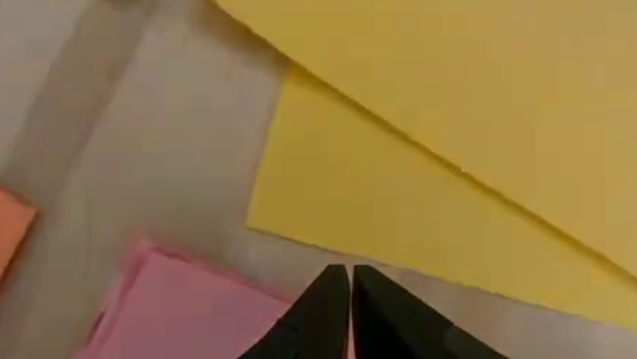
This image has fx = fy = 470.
dist the spot at column 151, row 113 to the spot at column 159, row 152 (centimeters)? Just the number.
1.1
Is it the case that the spot at column 508, row 39 is closer to the camera than the spot at column 167, row 77? Answer yes or no.
No.
Quick check: how far is the spot at column 410, row 216 from the spot at column 20, row 49 (centimeters)? Just the number.
11.9
